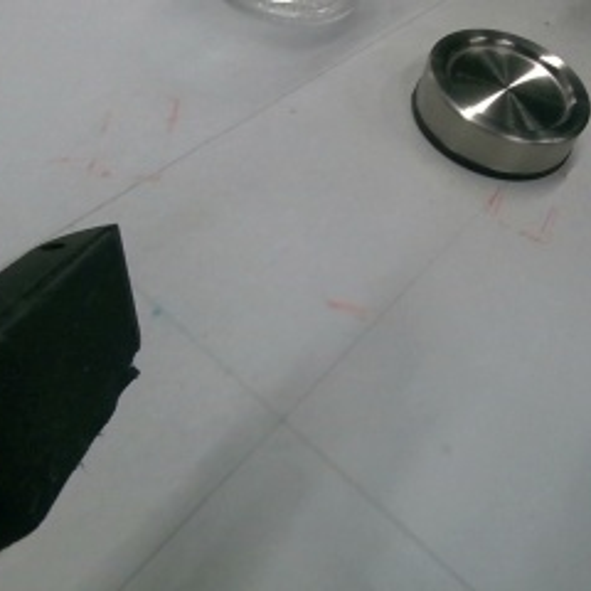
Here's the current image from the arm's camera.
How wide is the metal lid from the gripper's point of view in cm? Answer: 6.6 centimetres
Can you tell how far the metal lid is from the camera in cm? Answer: 21.6 centimetres
